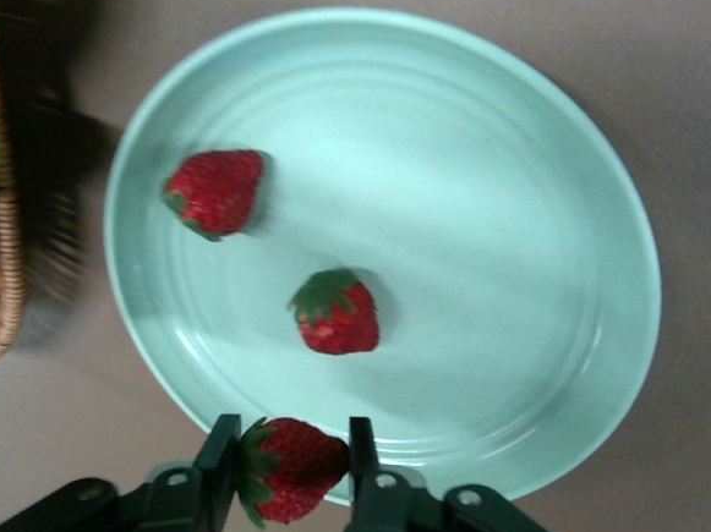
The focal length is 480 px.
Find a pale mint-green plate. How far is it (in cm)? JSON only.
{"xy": [564, 166], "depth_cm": 13.7}
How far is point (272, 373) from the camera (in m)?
0.223
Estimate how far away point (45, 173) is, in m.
0.220
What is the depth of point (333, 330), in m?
0.168
